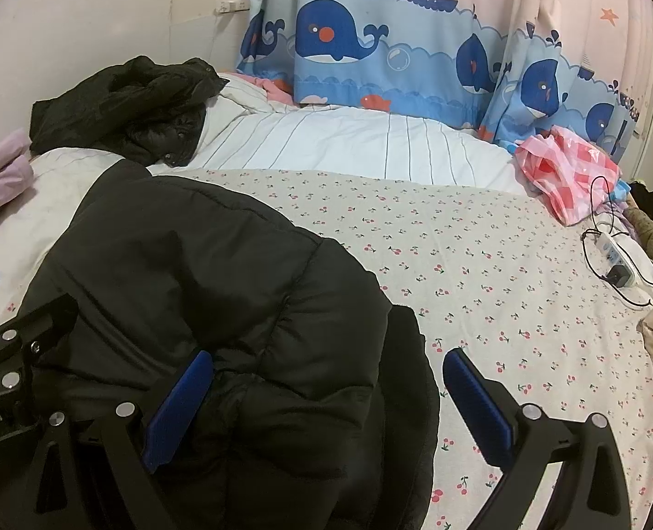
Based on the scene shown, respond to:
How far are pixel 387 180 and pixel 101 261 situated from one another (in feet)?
1.758

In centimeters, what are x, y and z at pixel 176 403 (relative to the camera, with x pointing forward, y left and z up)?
(7.4, 4.8, -4.5)

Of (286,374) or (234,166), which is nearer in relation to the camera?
(286,374)

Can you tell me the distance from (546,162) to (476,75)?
1.509 ft

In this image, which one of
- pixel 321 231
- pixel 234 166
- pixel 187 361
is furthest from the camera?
pixel 234 166

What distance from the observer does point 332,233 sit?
0.416m

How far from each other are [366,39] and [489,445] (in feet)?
3.231

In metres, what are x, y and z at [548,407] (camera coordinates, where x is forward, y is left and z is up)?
(0.204, -0.239, -0.152)

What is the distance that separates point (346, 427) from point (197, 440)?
0.060m

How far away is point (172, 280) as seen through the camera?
10.6cm

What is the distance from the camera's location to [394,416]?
17.2cm

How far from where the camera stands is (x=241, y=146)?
61.5cm

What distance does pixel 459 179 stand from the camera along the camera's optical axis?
1.899ft

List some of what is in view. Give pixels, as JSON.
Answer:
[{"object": "pink checked bag", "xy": [566, 174]}]

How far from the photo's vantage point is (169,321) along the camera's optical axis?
0.343ft

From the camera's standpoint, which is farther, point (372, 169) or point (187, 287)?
point (372, 169)

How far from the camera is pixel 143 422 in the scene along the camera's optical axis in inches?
2.34

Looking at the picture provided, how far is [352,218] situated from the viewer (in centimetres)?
44.8
